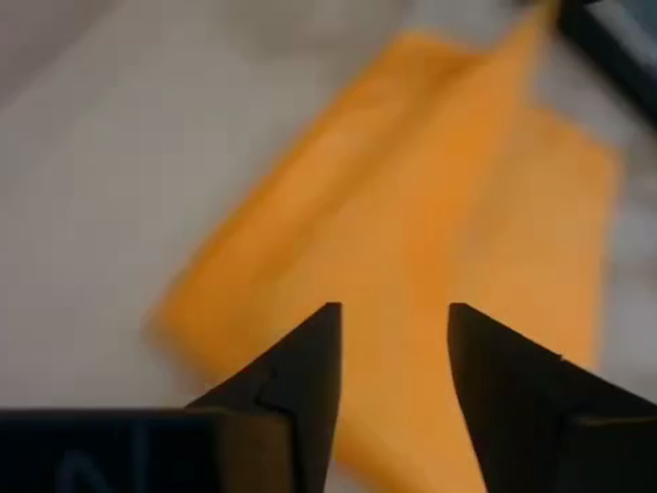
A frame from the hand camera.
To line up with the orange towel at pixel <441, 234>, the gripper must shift right.
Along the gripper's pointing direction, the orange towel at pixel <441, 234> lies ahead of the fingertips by 5.0 inches.
